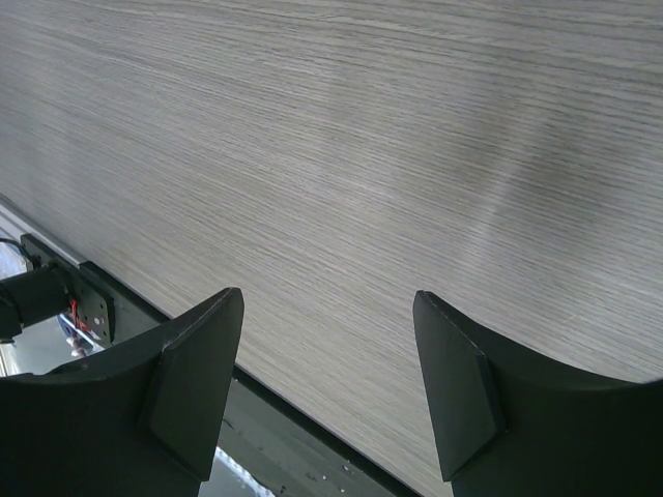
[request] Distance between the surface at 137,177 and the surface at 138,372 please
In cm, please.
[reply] approx. 33.1 centimeters
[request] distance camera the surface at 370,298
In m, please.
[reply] approx. 0.258 meters
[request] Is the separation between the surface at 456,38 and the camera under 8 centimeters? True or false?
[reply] false
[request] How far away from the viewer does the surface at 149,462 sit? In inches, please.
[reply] approx. 3.0 inches
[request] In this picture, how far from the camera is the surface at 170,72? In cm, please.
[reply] approx. 29.5 centimeters
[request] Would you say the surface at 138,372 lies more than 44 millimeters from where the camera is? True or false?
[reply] true
